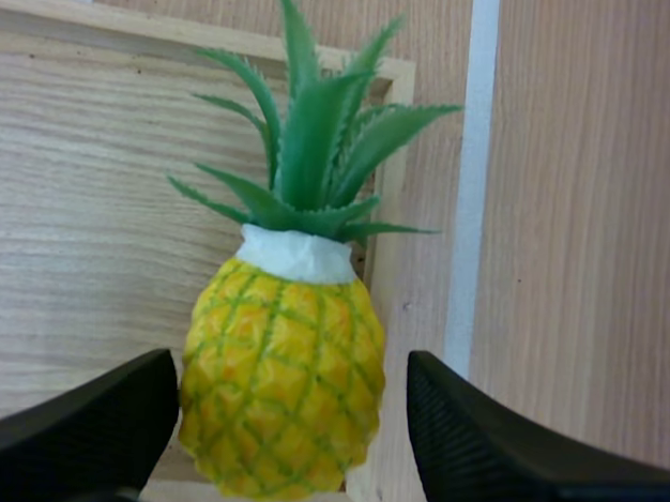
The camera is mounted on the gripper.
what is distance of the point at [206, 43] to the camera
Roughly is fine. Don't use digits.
fourteen centimetres
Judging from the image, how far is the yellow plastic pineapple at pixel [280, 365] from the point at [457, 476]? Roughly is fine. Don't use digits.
four centimetres
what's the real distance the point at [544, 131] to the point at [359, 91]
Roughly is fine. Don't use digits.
eleven centimetres
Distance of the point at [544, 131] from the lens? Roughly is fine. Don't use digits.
eighteen centimetres
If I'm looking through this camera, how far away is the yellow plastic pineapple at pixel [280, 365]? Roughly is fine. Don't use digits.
ten centimetres
